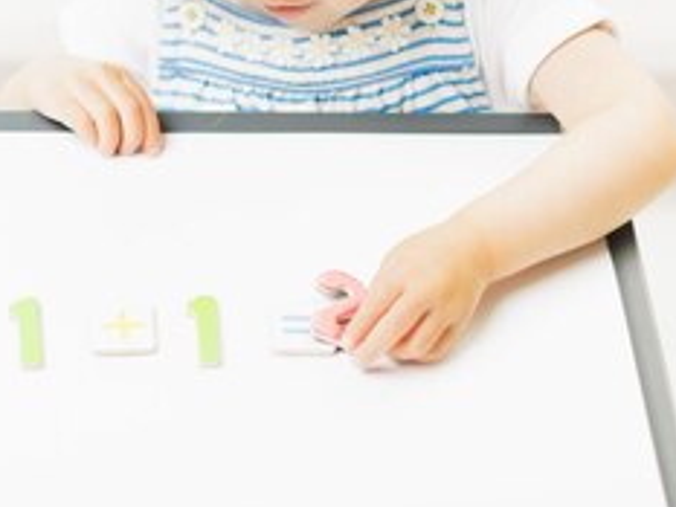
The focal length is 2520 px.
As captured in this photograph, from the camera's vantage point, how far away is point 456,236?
50.5 inches

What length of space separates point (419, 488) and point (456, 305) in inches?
3.9

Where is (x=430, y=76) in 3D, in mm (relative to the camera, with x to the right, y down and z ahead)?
(53, -101, 1441)

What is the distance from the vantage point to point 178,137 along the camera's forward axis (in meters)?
1.38

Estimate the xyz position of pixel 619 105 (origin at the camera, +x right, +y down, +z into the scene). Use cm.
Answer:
(15, -8, 135)

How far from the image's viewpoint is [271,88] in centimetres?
144

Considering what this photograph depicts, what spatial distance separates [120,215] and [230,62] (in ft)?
0.48

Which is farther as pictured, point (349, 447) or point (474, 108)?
point (474, 108)

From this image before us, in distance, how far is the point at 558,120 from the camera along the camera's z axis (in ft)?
4.57

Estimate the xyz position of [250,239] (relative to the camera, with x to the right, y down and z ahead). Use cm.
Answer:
(-5, -1, 133)

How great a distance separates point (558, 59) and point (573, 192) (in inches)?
4.5

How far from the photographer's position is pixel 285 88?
56.6 inches

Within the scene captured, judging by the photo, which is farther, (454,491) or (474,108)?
(474,108)

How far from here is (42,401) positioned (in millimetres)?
1251

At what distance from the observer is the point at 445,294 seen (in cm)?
126

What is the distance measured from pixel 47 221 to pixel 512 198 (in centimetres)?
25

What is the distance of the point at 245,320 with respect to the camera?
1.30 m

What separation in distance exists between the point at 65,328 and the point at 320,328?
0.43 feet

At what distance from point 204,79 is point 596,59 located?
0.75 ft

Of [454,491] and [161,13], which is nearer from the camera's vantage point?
[454,491]

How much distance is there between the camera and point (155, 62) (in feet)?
4.83
